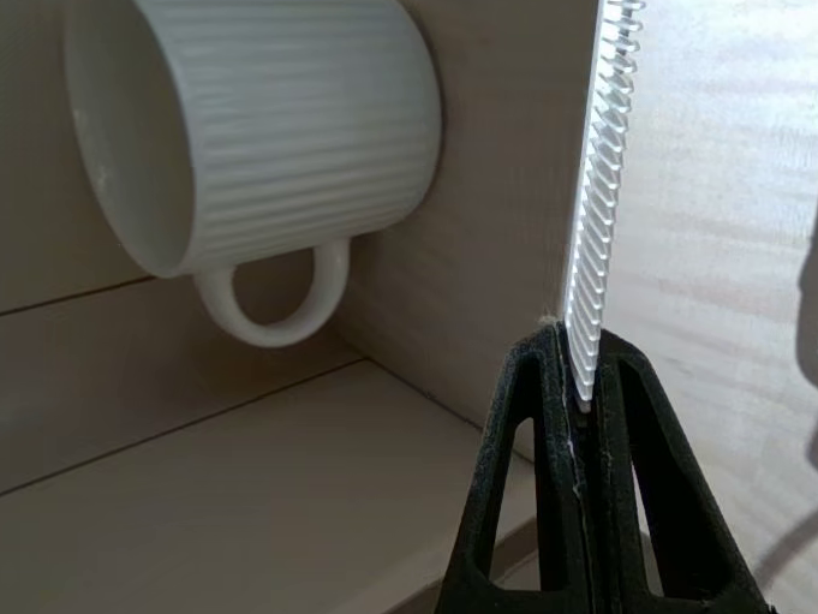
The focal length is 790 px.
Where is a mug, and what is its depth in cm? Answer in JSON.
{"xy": [252, 117], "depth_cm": 22.7}
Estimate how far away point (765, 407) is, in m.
0.22
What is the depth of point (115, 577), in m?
0.24
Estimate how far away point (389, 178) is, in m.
0.27
